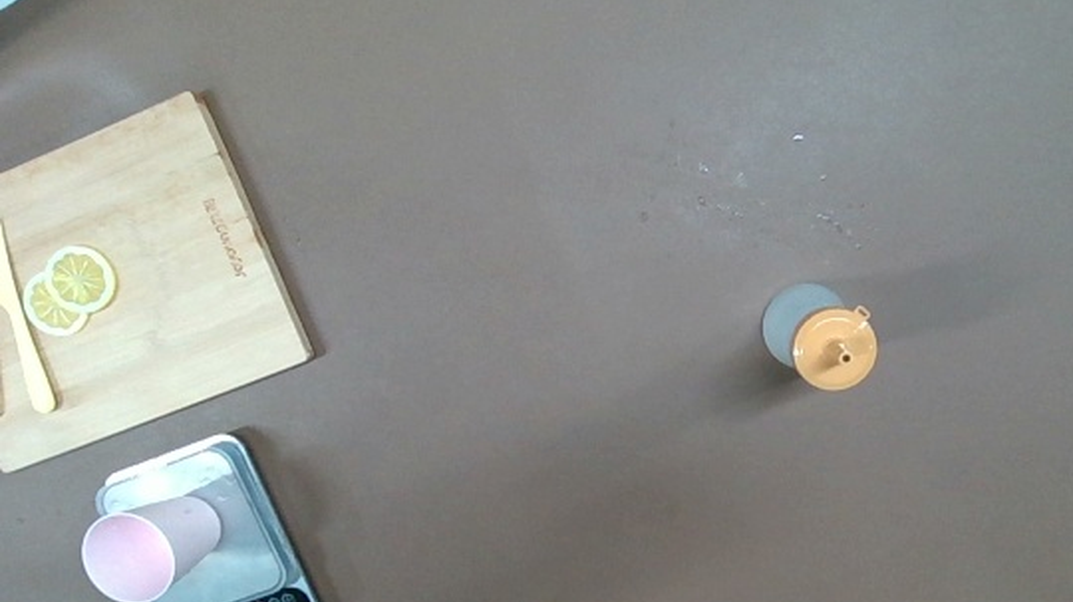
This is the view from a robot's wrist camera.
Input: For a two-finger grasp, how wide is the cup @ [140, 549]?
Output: Maybe 7.0cm.
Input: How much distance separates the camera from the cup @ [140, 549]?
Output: Around 60.2cm.
